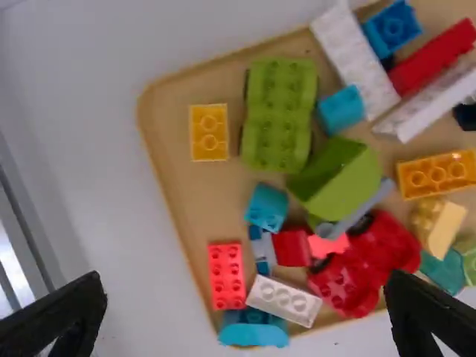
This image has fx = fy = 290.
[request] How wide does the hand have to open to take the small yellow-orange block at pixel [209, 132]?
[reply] Approx. 3.2 cm.
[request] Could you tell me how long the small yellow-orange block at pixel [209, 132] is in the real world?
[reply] Approx. 4.8 cm.
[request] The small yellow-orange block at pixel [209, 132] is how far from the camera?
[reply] Approx. 24.7 cm.
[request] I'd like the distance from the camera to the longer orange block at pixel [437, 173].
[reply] Approx. 24.1 cm.
